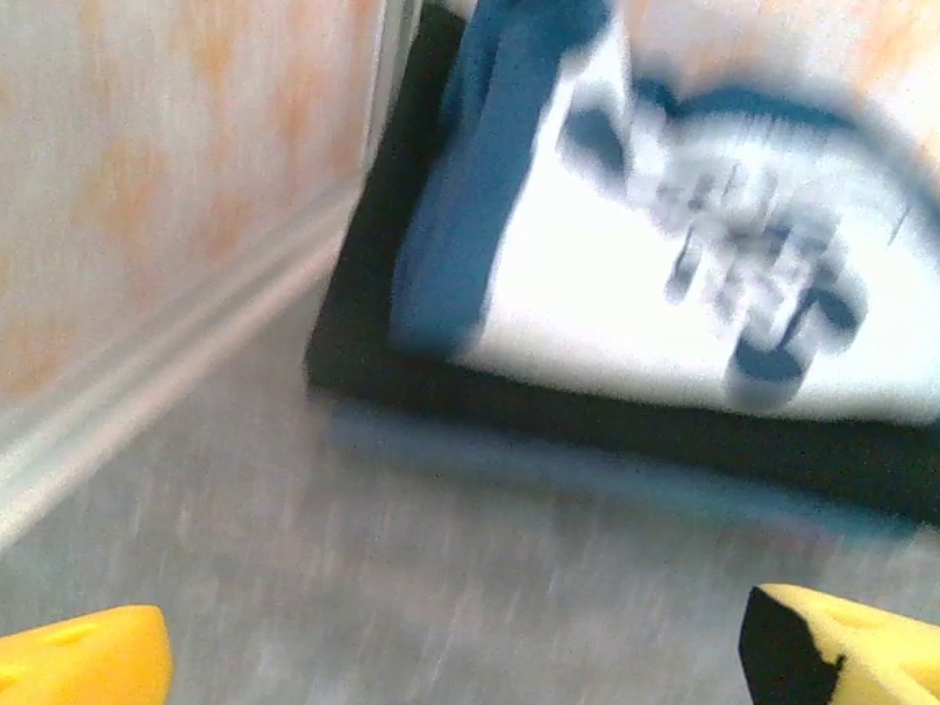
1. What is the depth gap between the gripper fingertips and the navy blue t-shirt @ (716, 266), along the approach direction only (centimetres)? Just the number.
15.4
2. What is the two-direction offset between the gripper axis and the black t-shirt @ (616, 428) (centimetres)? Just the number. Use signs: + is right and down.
5.7, 4.2
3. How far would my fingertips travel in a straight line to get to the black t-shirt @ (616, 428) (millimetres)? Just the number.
148
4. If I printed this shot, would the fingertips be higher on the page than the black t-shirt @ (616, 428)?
no
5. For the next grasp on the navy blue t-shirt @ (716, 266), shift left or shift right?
right
